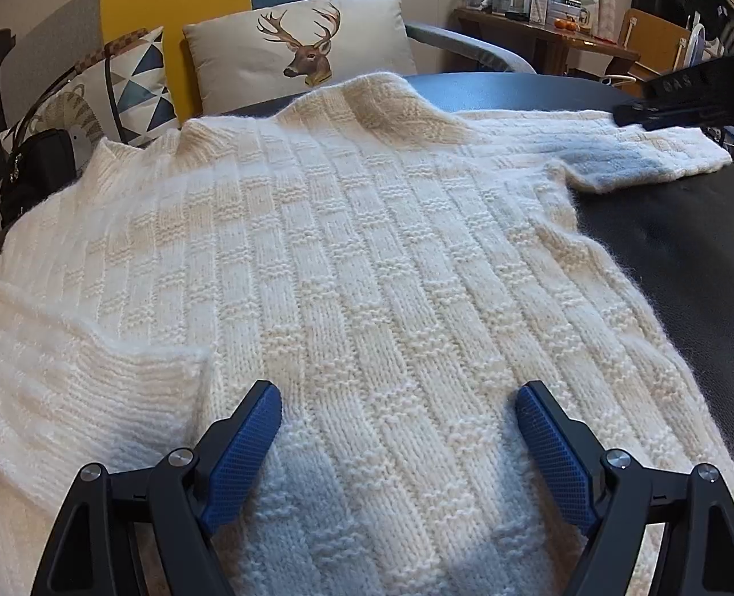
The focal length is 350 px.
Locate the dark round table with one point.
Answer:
(717,278)

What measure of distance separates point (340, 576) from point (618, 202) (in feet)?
0.809

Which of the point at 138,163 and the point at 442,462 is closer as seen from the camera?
the point at 442,462

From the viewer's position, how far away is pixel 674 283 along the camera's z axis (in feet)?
0.438

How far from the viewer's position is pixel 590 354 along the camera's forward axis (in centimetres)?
11.0

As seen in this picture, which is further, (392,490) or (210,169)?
(210,169)

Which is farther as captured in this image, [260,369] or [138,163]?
[138,163]

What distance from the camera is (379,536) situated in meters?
0.081

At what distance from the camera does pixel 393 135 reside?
228 mm

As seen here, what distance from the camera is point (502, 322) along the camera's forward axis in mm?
124

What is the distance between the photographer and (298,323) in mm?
131

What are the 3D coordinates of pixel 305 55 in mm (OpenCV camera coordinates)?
(-139, -508, 600)

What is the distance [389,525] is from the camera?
3.28 inches

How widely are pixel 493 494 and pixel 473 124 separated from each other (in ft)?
0.825

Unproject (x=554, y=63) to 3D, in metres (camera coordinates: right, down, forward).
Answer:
(0.544, -0.702, 0.756)

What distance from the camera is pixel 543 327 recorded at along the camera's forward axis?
120mm

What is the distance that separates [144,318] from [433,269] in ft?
0.436

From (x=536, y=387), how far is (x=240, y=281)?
124 millimetres
